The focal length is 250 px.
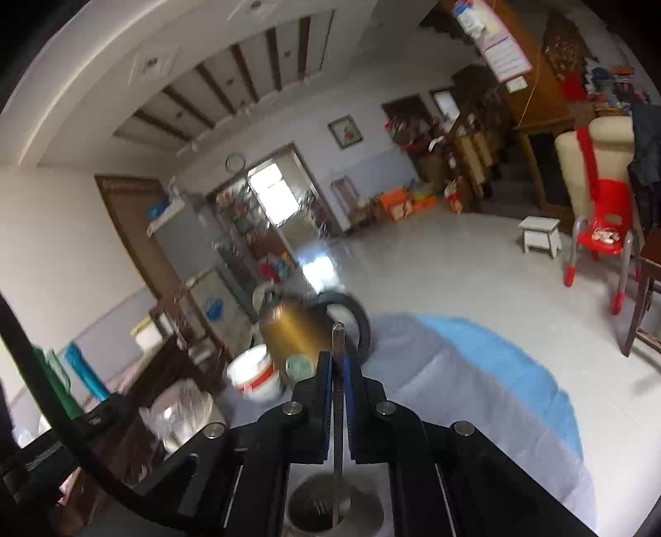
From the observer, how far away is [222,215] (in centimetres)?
370.6

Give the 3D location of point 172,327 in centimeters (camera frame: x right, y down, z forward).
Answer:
(-110.8, 24.9, 147.1)

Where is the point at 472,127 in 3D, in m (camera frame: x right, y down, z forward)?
(1.655, -1.967, 2.255)

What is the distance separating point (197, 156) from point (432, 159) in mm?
4225

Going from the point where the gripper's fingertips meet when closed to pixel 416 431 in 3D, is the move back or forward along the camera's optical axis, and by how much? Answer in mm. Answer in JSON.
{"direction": "back", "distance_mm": 54}

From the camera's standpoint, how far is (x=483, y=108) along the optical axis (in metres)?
2.166

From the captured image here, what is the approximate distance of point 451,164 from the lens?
254.6 centimetres

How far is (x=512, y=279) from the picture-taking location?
1368mm

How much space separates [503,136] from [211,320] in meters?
3.919

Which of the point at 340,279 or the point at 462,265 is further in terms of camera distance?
the point at 340,279

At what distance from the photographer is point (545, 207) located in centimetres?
144.4

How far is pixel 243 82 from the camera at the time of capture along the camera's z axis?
7.356 ft

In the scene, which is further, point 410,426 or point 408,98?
point 408,98

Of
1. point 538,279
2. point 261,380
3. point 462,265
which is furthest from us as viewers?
point 462,265

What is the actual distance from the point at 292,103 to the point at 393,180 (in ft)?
7.873

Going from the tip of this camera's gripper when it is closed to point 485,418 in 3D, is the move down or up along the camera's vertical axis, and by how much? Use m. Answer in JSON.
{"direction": "down", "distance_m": 0.153}

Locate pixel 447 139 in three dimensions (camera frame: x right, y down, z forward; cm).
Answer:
(125.3, -169.5, 227.4)

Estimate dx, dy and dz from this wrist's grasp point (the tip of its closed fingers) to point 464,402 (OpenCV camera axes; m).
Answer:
(0.205, 0.142, 0.212)

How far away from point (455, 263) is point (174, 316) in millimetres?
2162

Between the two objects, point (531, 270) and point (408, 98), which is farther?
point (408, 98)

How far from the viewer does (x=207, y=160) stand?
12.277 feet

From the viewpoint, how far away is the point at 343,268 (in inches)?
124.39

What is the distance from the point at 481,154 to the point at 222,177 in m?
4.113

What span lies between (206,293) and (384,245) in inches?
86.03

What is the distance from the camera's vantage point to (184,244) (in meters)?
2.539

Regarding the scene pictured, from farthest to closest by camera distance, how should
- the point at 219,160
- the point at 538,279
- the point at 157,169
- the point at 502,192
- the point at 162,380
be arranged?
the point at 219,160
the point at 157,169
the point at 502,192
the point at 538,279
the point at 162,380

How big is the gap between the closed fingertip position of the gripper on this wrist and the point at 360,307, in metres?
0.339
